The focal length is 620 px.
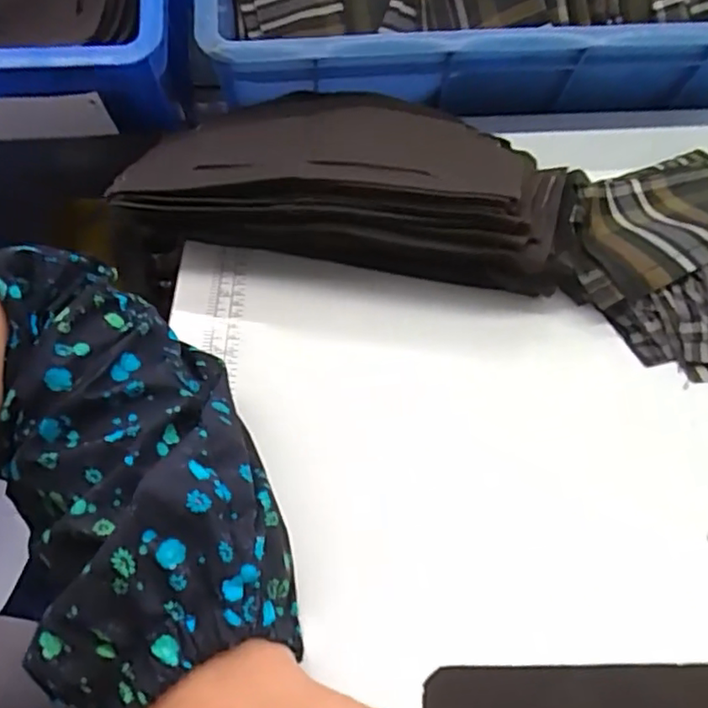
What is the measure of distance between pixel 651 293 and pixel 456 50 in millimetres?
268

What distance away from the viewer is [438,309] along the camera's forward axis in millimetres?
404

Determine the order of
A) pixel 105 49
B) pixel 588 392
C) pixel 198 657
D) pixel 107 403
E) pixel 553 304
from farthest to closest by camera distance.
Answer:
pixel 105 49 > pixel 553 304 > pixel 588 392 > pixel 107 403 > pixel 198 657

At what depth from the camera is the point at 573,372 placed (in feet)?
1.226

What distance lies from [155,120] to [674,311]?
1.460ft

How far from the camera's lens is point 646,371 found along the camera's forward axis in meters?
0.374

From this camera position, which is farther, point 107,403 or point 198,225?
point 198,225

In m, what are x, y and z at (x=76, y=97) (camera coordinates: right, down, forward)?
(-0.221, -0.205, 0.495)

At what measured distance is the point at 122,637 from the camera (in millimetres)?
205

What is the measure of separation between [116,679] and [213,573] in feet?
0.145

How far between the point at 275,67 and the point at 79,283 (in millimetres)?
294

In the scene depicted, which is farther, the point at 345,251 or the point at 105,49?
the point at 105,49

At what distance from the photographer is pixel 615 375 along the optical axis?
0.373 m

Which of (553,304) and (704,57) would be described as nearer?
(553,304)

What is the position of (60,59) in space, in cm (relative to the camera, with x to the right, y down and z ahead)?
(-22.8, -22.9, 48.3)

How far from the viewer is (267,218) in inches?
15.63

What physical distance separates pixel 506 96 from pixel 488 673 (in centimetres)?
48.5

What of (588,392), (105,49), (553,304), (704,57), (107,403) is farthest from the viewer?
(704,57)

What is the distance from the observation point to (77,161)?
22.62 inches

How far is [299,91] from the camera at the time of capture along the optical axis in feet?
1.760

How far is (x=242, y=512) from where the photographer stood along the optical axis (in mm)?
239

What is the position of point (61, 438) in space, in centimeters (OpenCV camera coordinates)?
(-12.4, 3.6, 26.3)

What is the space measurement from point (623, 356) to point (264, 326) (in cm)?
22.6
